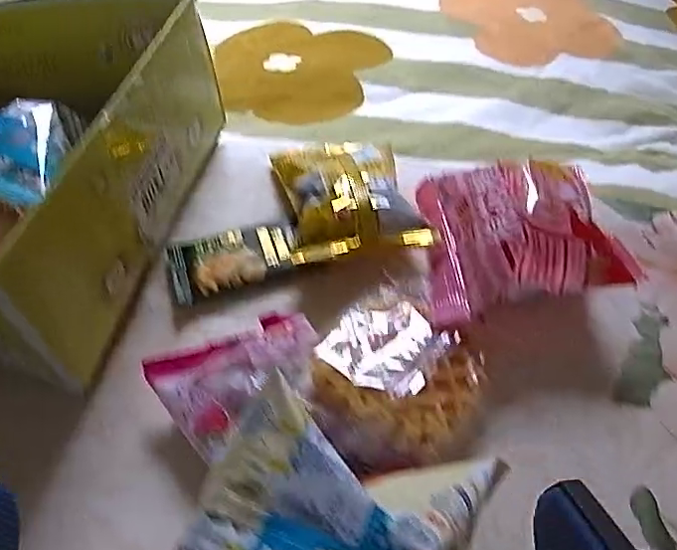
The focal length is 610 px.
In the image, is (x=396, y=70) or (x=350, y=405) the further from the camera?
(x=396, y=70)

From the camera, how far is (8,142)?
0.364 metres

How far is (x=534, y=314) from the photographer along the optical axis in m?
0.344

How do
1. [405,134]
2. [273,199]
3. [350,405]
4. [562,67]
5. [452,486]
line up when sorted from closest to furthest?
[452,486], [350,405], [273,199], [405,134], [562,67]

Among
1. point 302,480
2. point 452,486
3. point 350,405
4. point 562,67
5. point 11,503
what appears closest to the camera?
point 11,503

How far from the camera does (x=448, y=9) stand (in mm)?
892

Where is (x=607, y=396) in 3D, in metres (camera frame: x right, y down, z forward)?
(0.150, 0.064, 0.308)

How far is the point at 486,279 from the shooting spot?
0.309m

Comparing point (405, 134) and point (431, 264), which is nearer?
point (431, 264)

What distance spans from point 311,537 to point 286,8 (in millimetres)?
910

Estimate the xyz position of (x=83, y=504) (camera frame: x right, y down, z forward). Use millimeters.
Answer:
(-136, 123, 290)

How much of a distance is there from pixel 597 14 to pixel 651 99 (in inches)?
8.67

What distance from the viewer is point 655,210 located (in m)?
0.386

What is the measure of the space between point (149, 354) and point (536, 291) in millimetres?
225

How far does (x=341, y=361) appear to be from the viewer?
0.961 ft

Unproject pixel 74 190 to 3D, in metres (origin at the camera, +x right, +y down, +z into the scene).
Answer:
(-0.127, -0.043, 0.275)

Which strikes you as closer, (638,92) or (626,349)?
(626,349)

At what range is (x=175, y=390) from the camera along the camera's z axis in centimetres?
30.0

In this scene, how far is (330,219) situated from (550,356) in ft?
0.485

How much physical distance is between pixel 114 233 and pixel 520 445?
24.4cm

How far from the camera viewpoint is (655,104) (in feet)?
2.417

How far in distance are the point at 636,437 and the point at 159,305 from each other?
0.953 feet

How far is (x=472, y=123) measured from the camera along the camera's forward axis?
728 mm
